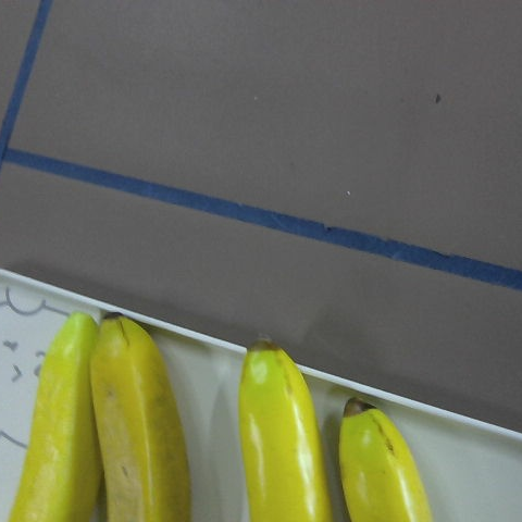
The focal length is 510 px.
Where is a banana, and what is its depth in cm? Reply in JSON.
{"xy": [382, 483], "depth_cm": 22.7}
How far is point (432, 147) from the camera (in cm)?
27.5
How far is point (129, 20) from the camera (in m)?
0.332
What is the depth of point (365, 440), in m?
0.235
